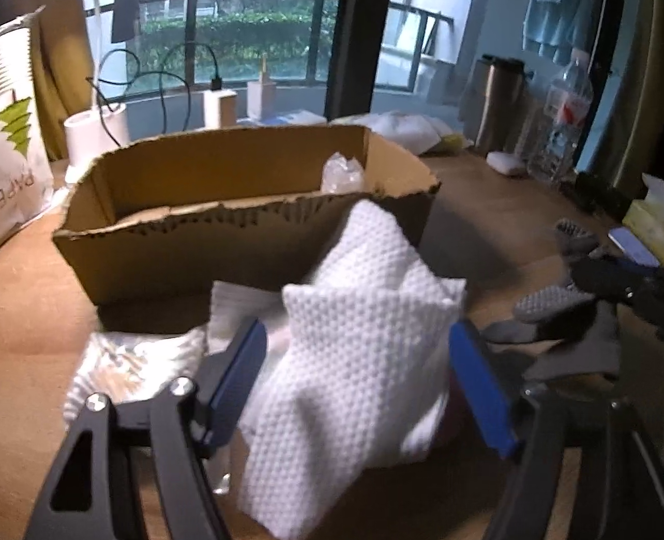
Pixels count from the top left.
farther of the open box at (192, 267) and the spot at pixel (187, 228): The open box at (192, 267)
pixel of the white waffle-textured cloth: (358, 376)
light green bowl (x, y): Not in view
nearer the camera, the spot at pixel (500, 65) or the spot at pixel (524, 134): The spot at pixel (500, 65)
